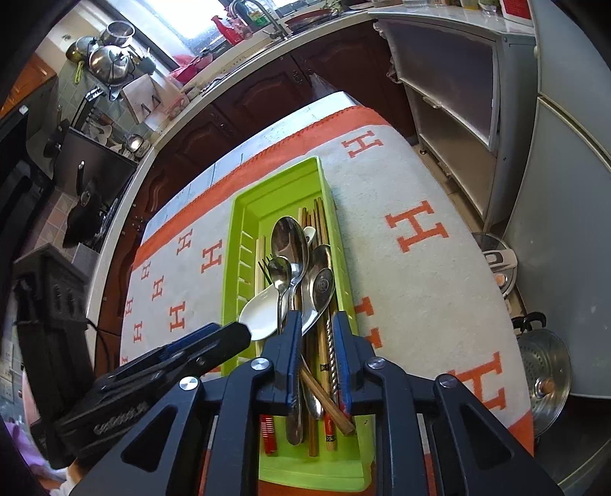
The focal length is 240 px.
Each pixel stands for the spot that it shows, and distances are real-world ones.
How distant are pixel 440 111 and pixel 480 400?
837 millimetres

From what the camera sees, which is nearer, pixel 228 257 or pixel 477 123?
pixel 228 257

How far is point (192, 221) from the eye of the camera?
405mm

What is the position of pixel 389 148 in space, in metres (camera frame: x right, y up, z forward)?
(0.089, 0.138, 0.252)

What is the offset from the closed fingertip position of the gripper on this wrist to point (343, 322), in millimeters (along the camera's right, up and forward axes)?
(12, 8, -22)

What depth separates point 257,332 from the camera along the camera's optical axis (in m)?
0.201

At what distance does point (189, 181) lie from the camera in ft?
3.240

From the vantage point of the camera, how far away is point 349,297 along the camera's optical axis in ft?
0.589

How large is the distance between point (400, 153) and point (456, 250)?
14.0cm

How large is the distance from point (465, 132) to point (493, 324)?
25.54 inches

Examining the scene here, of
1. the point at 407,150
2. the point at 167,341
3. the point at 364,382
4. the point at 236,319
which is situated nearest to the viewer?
the point at 364,382

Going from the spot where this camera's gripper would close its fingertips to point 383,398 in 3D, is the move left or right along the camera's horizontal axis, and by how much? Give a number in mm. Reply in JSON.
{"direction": "right", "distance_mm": 20}

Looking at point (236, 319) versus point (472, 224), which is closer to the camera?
point (236, 319)

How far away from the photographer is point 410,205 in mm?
210

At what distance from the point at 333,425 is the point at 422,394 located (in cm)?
12.2

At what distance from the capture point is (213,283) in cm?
29.6

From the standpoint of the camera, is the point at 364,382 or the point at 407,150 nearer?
the point at 364,382

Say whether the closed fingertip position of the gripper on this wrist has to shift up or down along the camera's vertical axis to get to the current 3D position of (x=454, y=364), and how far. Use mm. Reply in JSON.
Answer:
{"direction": "down", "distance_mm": 39}

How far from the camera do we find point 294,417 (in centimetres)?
15.8

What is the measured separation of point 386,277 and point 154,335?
1.267ft

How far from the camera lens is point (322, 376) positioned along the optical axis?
172mm

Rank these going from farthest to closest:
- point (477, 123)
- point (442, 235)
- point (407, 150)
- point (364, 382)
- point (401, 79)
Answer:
point (401, 79) > point (477, 123) > point (407, 150) > point (442, 235) > point (364, 382)

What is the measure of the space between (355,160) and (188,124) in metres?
0.891

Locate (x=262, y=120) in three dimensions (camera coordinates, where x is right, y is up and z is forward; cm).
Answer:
(-22.5, 59.7, 84.0)

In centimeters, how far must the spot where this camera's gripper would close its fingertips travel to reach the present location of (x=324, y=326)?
6.2

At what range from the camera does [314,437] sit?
0.504ft

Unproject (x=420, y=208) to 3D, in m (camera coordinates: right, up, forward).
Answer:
(0.098, 0.051, 0.203)
